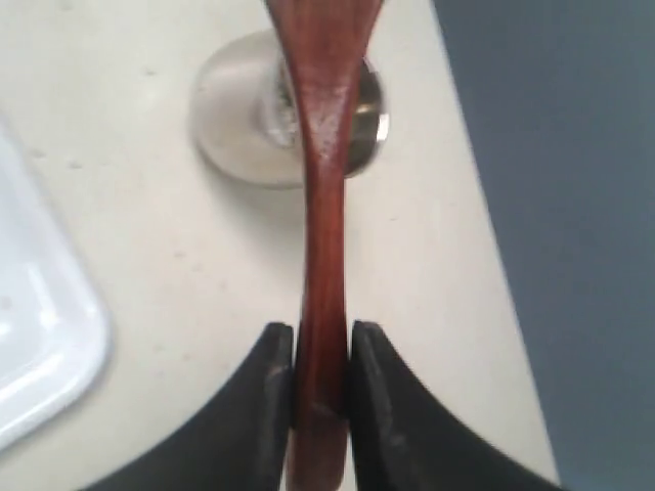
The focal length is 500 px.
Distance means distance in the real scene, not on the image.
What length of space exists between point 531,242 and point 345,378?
1.239ft

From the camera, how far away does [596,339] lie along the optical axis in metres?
0.44

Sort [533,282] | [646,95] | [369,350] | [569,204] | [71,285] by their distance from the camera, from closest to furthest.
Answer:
[369,350] → [71,285] → [646,95] → [569,204] → [533,282]

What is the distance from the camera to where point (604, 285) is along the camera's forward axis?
1.363 ft

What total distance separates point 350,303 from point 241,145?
15.5 cm

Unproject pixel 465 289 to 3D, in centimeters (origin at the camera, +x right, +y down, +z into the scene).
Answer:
(11.7, 5.6, 42.8)

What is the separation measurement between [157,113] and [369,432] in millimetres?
201

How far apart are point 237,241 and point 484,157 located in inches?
9.75

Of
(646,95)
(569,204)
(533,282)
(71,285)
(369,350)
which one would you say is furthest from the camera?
(533,282)

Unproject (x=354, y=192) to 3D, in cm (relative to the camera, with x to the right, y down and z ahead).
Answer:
(1.9, -2.1, 33.6)

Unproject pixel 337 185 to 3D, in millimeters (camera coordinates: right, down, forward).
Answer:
(2, -8, 101)

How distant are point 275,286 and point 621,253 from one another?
27.8cm

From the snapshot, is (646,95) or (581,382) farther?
(581,382)

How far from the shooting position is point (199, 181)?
0.842ft

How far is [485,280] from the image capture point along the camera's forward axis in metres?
0.45

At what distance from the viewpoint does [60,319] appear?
0.21 meters

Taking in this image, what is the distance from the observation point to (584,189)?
1.277ft

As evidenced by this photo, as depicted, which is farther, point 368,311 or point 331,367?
point 368,311

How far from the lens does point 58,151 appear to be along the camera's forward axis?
8.37 inches

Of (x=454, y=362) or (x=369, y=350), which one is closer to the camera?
(x=369, y=350)

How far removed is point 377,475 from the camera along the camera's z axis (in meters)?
0.07

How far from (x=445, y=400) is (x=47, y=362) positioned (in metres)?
0.30

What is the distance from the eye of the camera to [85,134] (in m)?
0.22
